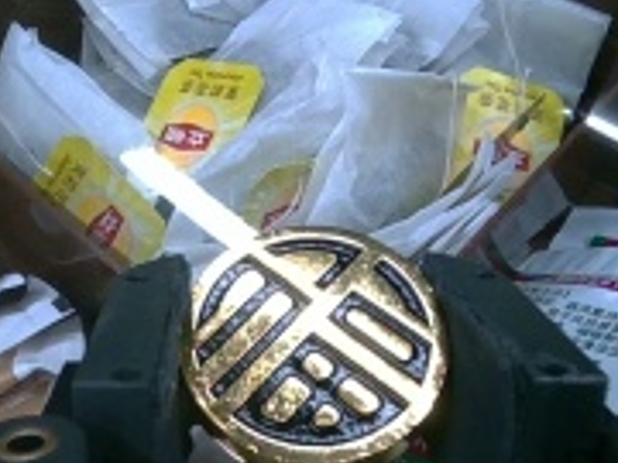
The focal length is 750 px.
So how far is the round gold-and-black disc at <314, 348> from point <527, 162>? 80 mm
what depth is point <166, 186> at 154 mm
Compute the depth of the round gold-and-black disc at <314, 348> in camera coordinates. 88 mm
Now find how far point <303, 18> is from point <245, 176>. 51 mm
